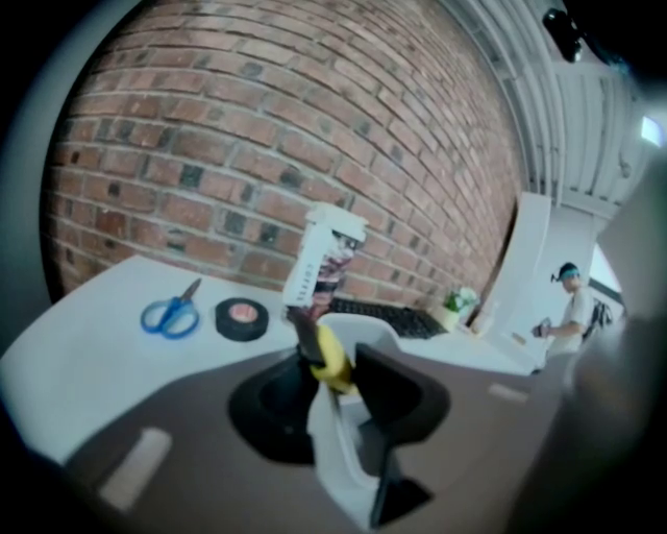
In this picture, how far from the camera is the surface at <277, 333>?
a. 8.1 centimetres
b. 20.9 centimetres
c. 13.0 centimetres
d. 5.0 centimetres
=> b. 20.9 centimetres
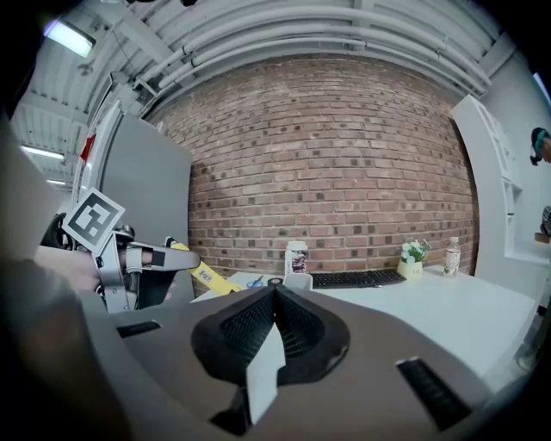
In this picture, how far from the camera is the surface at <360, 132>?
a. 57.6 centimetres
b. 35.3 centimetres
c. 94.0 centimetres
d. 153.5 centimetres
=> a. 57.6 centimetres
